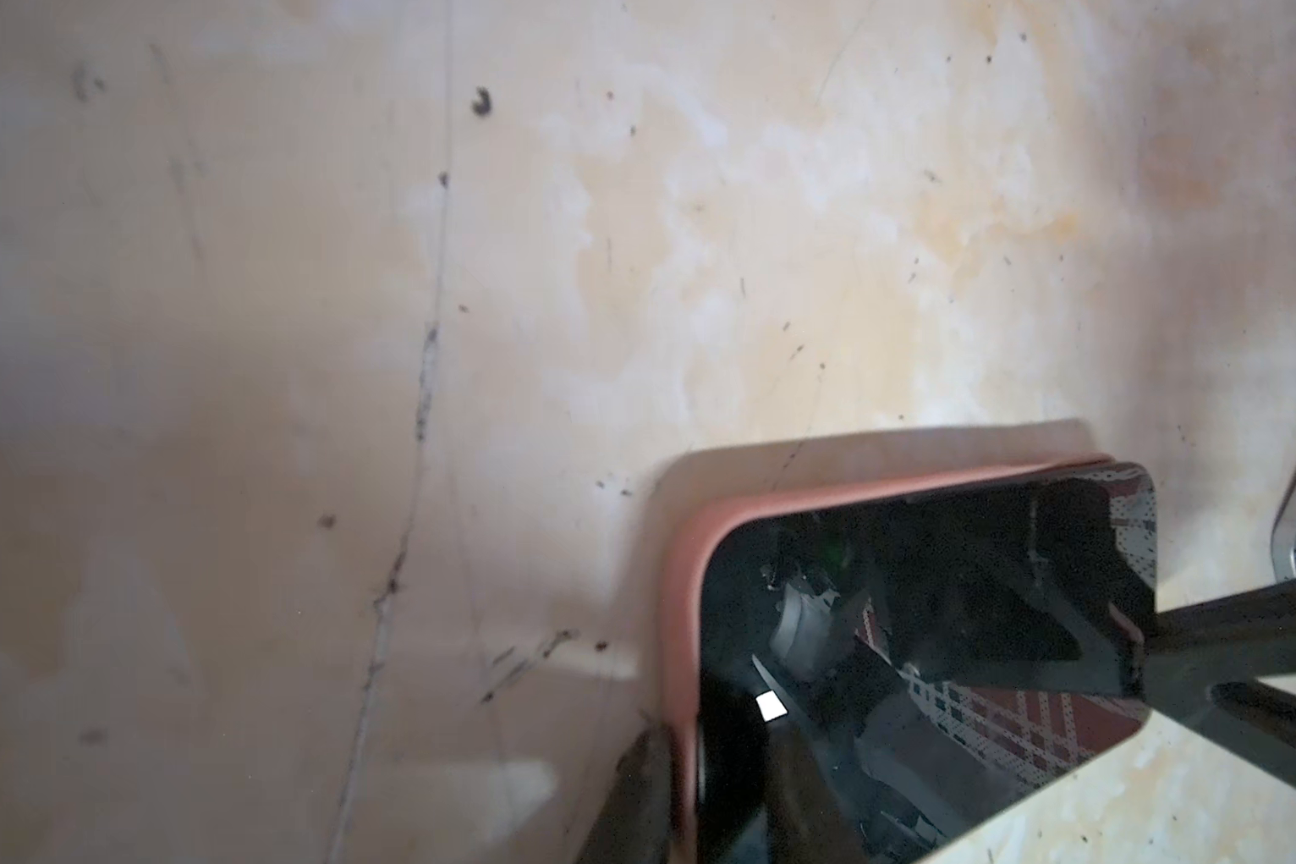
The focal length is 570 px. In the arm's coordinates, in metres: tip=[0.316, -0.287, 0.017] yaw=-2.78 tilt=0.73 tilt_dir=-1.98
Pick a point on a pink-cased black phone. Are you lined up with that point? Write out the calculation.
Pink-cased black phone: pixel (930, 639)
Where the gripper would land if lowered vertically: (713, 768)
Gap right in the image ≈ 0.049 m
Gap up in the image ≈ 0.013 m
Image right, in the arm's axes = (cos(yaw), sin(yaw)) = (cos(-2.78), sin(-2.78)) = (-0.935, -0.354)
Image up, in the arm's axes = (-sin(yaw), cos(yaw)) = (0.354, -0.935)
Move = gap right × image right + gap up × image up = 0.049 × (-0.935, -0.354) + 0.013 × (0.354, -0.935) = (-0.041, -0.030) m
Goal = tip + move = (0.316, -0.287) + (-0.041, -0.030) = (0.275, -0.317) m
Distance to move = √((-0.041)² + (-0.030)²) = 0.051 m
Lined up (within 0.02 m)? 0.051 ≥ 0.02, so no
